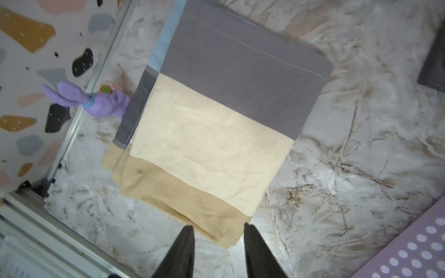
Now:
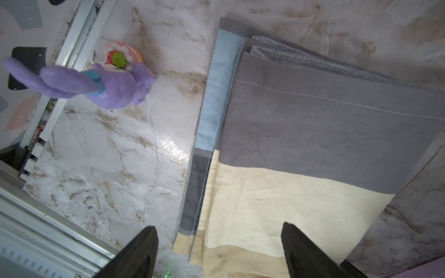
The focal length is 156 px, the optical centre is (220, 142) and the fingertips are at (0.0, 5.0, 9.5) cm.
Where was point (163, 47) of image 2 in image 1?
[136, 81]
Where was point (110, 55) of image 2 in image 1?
[101, 87]
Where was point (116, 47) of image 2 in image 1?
[104, 83]
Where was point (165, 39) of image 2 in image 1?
[136, 76]
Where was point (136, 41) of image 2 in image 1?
[119, 81]
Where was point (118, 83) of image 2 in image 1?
[103, 98]
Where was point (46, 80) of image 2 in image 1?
[59, 90]
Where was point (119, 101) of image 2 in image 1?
[104, 109]
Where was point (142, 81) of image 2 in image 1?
[121, 100]
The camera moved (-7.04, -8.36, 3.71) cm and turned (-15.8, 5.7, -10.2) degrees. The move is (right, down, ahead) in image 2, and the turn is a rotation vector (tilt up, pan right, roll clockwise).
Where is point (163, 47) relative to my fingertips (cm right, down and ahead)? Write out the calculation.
Same point in image 1: (136, 81)
Lens distortion: small
Corrected for the turn = (136, 81) rotated by (15.8, -5.7, 10.2) degrees = (116, -3)
Disparity in y = -3 - 47 = -50 px
Pixels from centre = -3 - 142 = -145 px
Depth = (focal length × move down - pixels from centre × move ahead) / disparity = (156 × (-8.36) - (-145) × 3.71) / (-50) = (-1304.16 - (-537.95)) / (-50) = -766.21 / (-50) = 15.3 cm
Right of the camera ≈ -5.5 cm
Down from the camera ≈ -8.8 cm
Offset = (right, down, depth) - fingertips = (-5.5, -8.8, 15.3) - (0.0, 5.0, 9.5) = (-5.5, -13.8, 5.8) cm
Between the fingers? no
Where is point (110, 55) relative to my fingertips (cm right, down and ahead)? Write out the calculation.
Same point in image 1: (101, 87)
Lens distortion: small
Corrected for the turn = (101, 87) rotated by (15.8, -5.7, 10.2) degrees = (68, -7)
Disparity in y = -7 - 55 = -62 px
Pixels from centre = -7 - 142 = -149 px
Depth = (focal length × move down - pixels from centre × move ahead) / disparity = (156 × (-8.36) - (-149) × 3.71) / (-62) = (-1304.16 - (-552.79)) / (-62) = -751.37 / (-62) = 12.1 cm
Right of the camera ≈ -8.6 cm
Down from the camera ≈ -6.4 cm
Offset = (right, down, depth) - fingertips = (-8.6, -6.4, 12.1) - (0.0, 5.0, 9.5) = (-8.6, -11.4, 2.6) cm
Between the fingers? no
